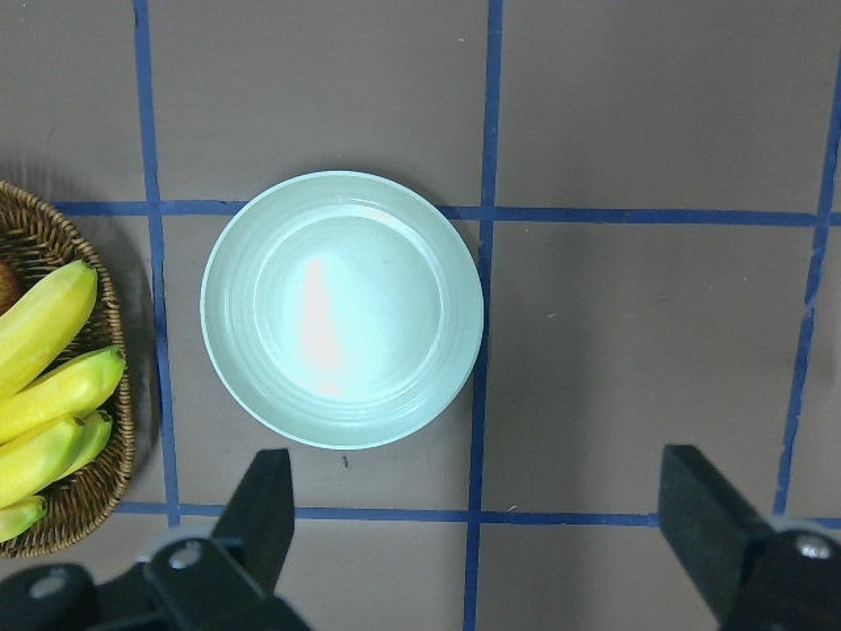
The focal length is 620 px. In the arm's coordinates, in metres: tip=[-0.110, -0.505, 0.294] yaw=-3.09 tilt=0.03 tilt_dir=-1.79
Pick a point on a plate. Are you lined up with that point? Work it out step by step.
Plate: pixel (343, 309)
Where the gripper would land: (452, 299)
Offset right in the picture: about -0.080 m
Offset up in the picture: about -0.008 m
Picture right, in the arm's axes = (cos(yaw), sin(yaw)) = (cos(-3.09), sin(-3.09)) = (-0.999, -0.052)
Picture up, in the arm's axes = (-sin(yaw), cos(yaw)) = (0.052, -0.999)
Move = offset right * picture right + offset up * picture up = -0.080 * (-0.999, -0.052) + (-0.008) * (0.052, -0.999) = (0.080, 0.012) m
Target = tip + move = (-0.110, -0.505) + (0.080, 0.012) = (-0.030, -0.493) m
Length of the move = sqrt(0.080^2 + 0.012^2) = 0.081 m
Lined up (within 0.02 m)? 0.081 >= 0.02, so no
